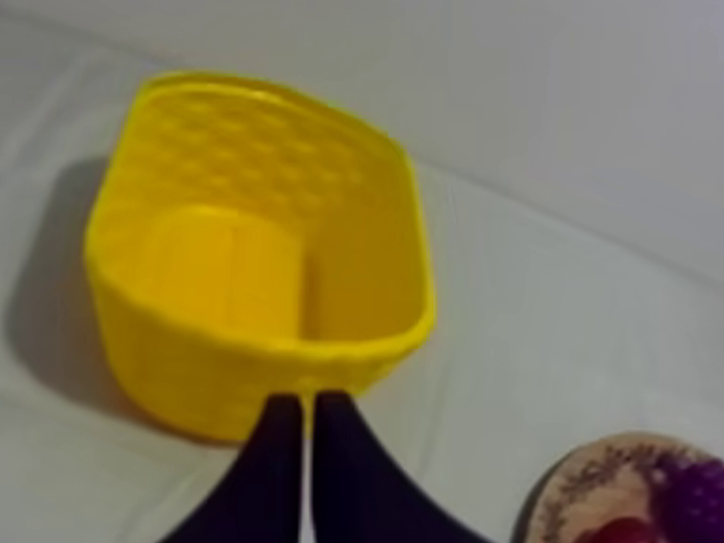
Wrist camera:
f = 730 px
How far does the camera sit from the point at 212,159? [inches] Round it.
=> 21 in
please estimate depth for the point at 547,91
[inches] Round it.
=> 27 in
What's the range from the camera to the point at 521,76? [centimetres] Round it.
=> 67 cm
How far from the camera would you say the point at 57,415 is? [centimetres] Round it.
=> 41 cm
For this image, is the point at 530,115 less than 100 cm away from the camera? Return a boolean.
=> true
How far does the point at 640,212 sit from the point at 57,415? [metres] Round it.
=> 0.61 m
